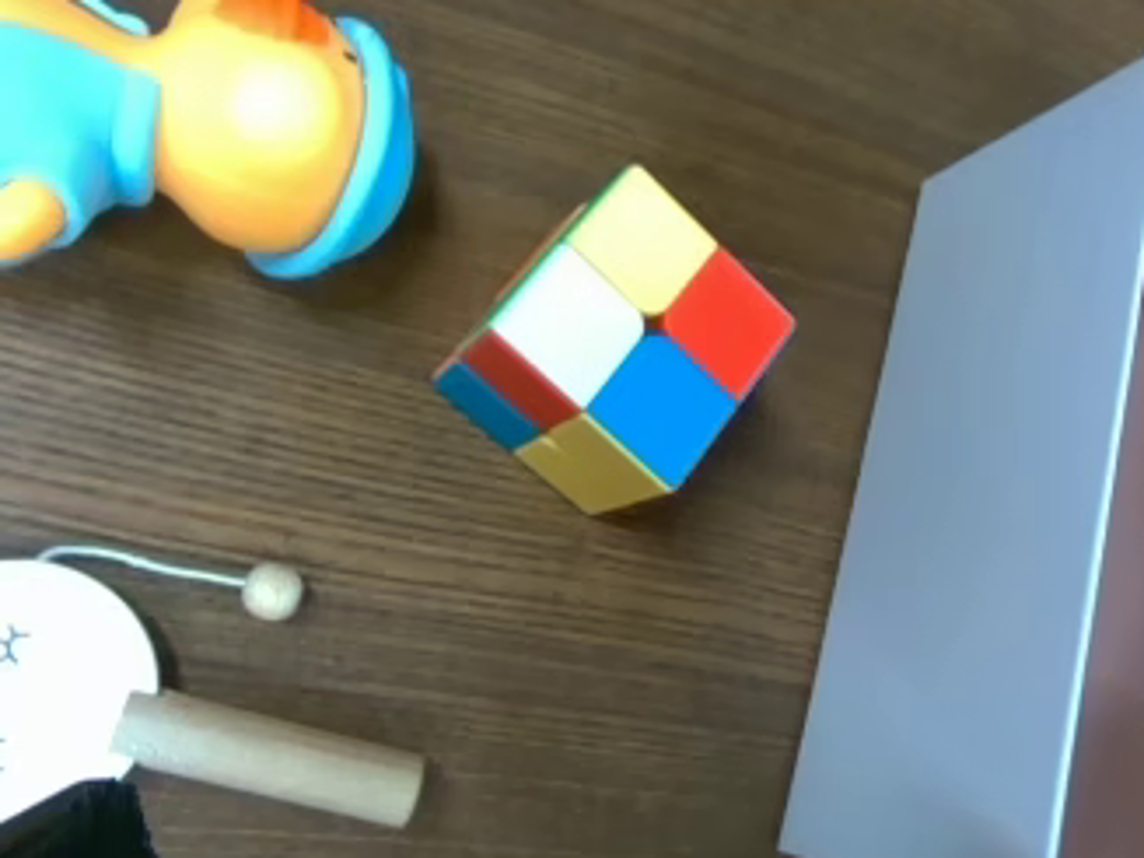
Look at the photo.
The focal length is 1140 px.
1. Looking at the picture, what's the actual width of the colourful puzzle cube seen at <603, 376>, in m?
About 0.052m
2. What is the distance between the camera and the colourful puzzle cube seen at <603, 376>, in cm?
About 22.7cm
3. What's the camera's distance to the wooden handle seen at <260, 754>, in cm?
About 21.9cm
